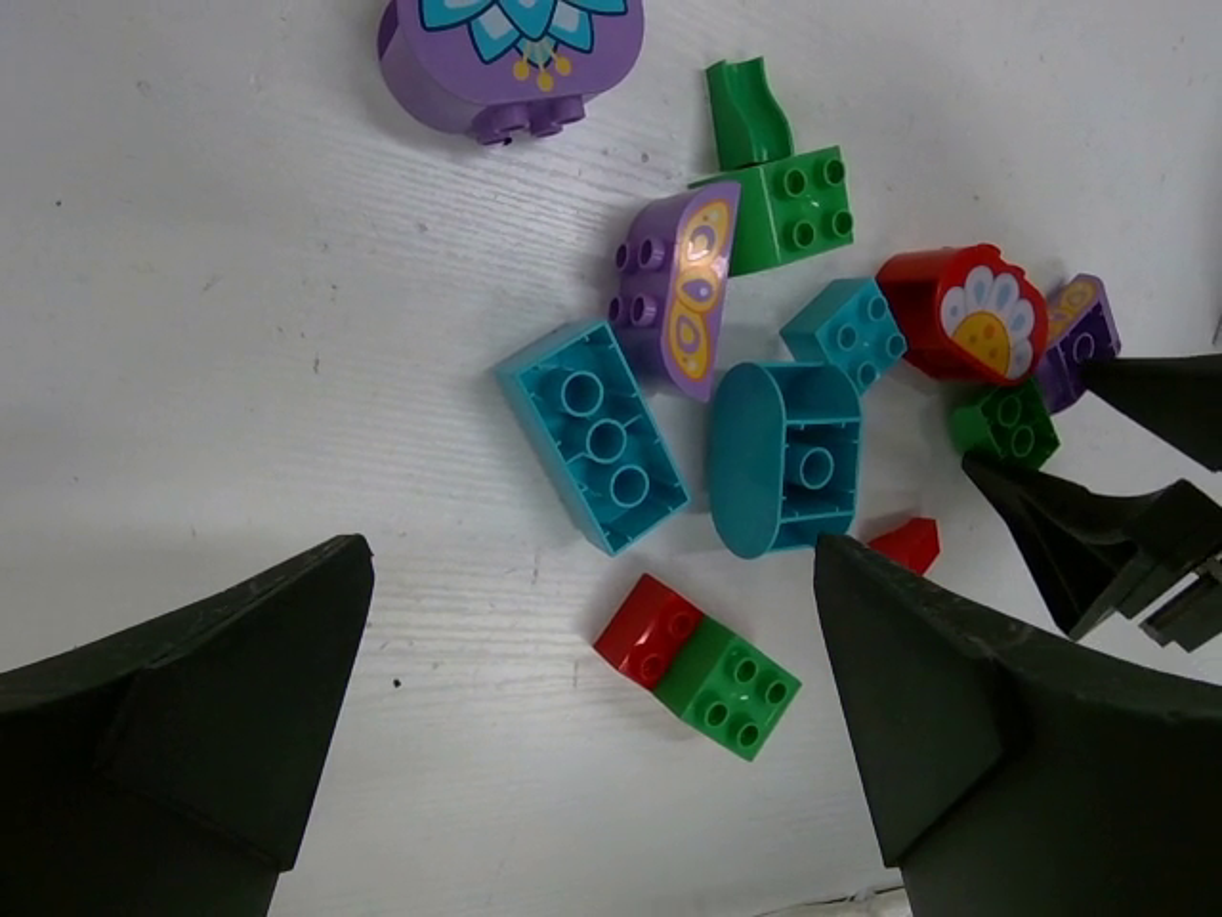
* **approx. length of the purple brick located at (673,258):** 5 cm.
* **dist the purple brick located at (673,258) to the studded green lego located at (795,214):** 6 cm.
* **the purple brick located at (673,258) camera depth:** 21 cm.
